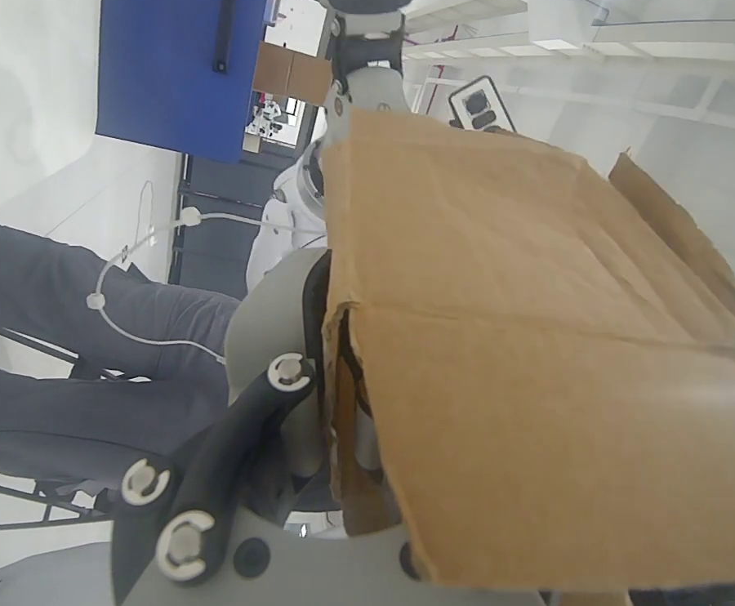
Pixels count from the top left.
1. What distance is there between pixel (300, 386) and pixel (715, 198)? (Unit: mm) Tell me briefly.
The Euclidean distance from pixel (300, 386) to pixel (715, 198) measures 6001 millimetres.
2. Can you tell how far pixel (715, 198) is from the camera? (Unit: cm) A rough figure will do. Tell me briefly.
Pixel (715, 198) has a depth from the camera of 443 centimetres.
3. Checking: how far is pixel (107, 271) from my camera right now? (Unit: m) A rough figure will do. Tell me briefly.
The range from the camera to pixel (107, 271) is 0.74 metres.
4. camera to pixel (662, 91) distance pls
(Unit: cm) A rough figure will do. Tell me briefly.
The range from the camera to pixel (662, 91) is 502 centimetres.
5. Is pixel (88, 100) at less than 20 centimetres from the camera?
Nope
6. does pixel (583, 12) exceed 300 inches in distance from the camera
Nope
